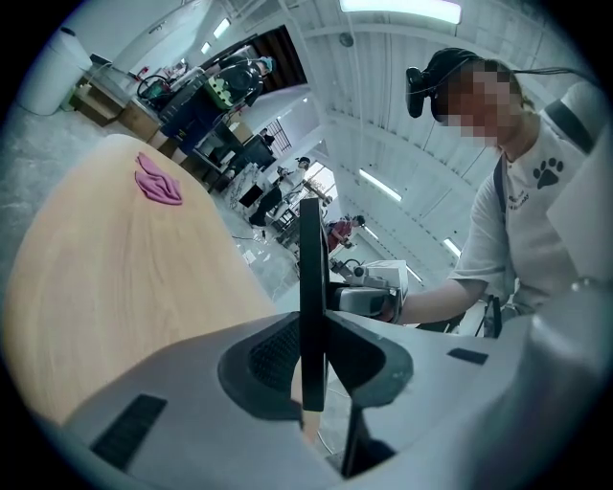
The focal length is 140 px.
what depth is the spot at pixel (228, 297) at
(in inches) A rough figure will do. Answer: 11 in
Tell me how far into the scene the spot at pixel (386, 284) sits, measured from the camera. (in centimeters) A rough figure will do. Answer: 20 cm
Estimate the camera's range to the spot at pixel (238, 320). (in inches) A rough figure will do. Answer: 10 in
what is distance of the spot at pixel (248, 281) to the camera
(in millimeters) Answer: 378 mm
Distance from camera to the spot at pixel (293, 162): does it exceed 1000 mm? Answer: Yes
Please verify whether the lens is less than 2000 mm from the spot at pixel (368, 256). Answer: No
